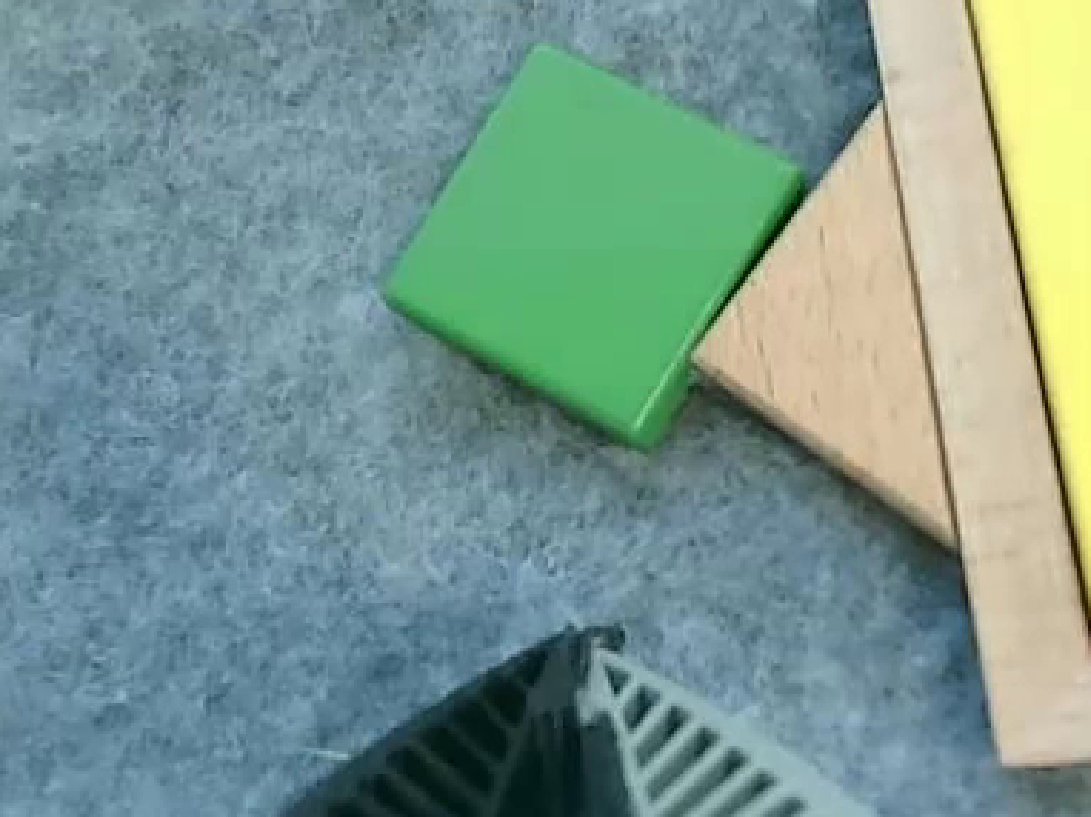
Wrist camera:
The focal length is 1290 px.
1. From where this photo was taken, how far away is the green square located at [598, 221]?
Looks like 5.7 inches.
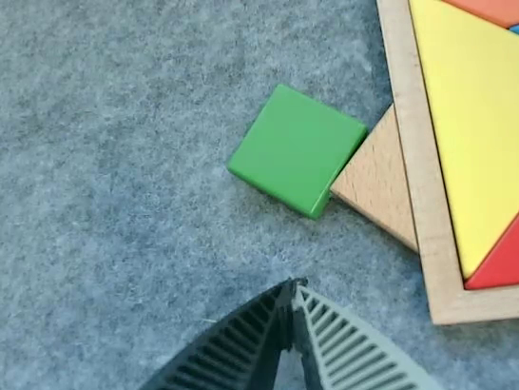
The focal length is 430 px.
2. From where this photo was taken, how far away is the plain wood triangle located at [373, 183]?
Looks like 5.4 inches.
